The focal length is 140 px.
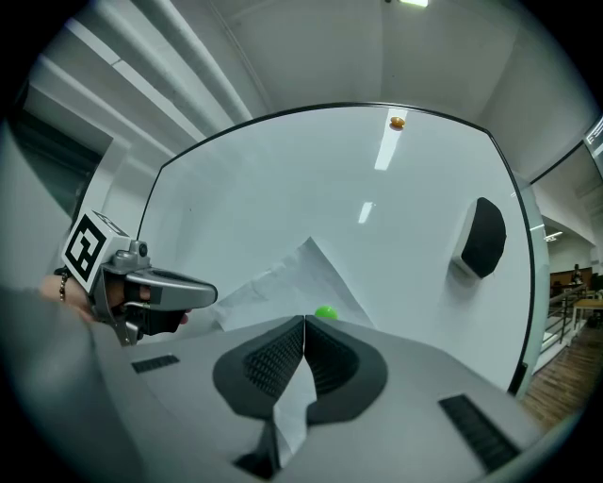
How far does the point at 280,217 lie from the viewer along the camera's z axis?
8.76 inches

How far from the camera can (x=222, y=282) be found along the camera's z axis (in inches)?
8.81

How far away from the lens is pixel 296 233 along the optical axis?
0.688 ft

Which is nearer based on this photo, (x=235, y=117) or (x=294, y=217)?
(x=294, y=217)

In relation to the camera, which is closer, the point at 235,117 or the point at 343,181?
the point at 343,181

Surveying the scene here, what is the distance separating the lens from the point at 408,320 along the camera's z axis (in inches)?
5.76

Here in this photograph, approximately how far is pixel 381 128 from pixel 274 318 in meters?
0.387

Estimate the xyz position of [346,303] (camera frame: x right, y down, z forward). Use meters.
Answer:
(0.055, 0.078, 0.171)

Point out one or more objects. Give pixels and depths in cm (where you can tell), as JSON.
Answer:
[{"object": "sheet", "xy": [291, 274], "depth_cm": 19.8}, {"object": "magnet", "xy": [326, 313]}]

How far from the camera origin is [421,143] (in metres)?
0.189

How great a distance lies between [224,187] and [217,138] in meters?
0.236

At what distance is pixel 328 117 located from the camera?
25.2cm

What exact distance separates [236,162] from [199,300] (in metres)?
0.290

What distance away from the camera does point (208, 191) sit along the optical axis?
0.287 m

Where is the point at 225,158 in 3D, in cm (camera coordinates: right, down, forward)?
(-19.4, -20.8, 30.0)

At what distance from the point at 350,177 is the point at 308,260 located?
14.6cm

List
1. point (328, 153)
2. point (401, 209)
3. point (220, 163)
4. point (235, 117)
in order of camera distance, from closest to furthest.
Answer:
point (401, 209), point (328, 153), point (220, 163), point (235, 117)

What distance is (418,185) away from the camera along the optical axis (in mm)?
178
